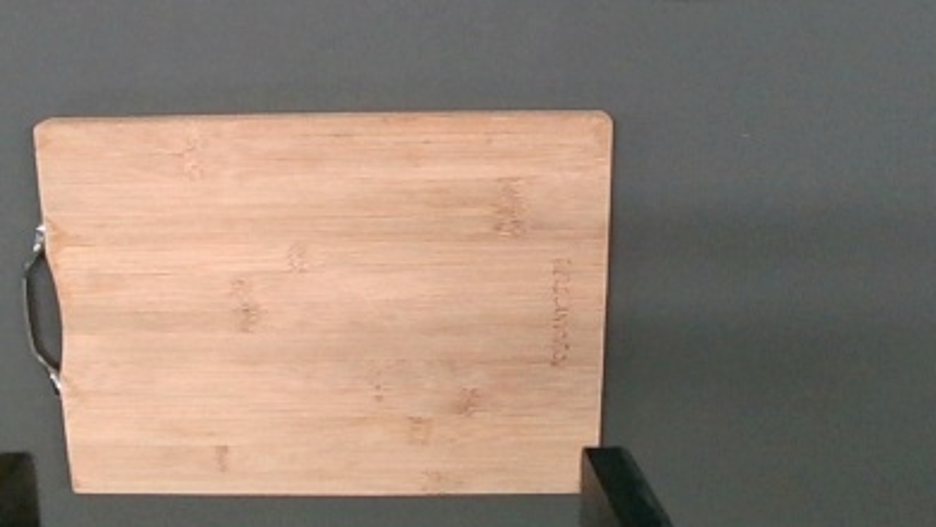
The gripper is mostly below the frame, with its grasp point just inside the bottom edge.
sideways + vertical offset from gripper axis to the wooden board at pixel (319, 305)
left by 2.1 centimetres / down by 6.0 centimetres
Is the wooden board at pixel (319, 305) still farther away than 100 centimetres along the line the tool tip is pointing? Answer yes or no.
no
